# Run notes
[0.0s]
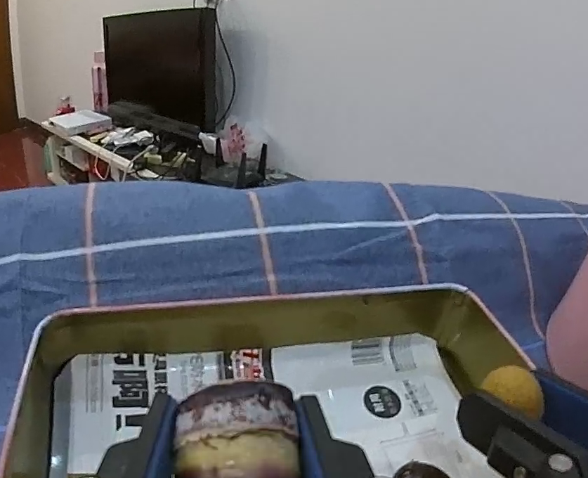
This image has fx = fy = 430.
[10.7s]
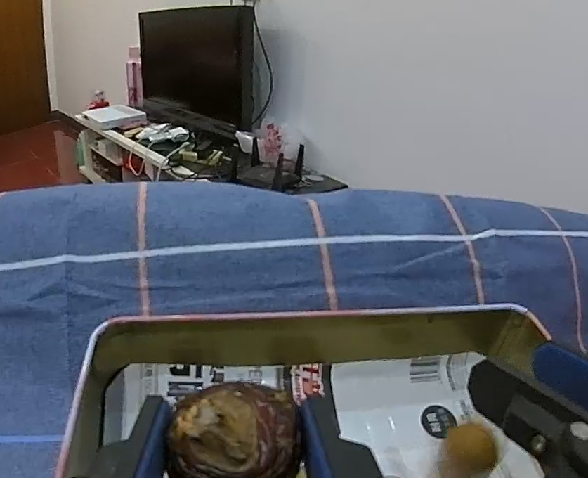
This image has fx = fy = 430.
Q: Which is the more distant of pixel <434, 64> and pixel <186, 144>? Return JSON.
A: {"estimate": "pixel <186, 144>"}
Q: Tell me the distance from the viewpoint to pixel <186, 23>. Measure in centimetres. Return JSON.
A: {"estimate_cm": 150.6}
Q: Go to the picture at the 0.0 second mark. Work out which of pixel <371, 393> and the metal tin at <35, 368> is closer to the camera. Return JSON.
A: {"estimate": "metal tin at <35, 368>"}
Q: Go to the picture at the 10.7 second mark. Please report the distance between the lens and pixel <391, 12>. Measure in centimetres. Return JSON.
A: {"estimate_cm": 106.6}
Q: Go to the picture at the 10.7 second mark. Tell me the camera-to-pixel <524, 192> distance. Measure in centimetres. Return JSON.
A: {"estimate_cm": 94.3}
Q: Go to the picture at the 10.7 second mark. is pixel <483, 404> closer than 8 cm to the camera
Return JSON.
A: {"estimate": false}
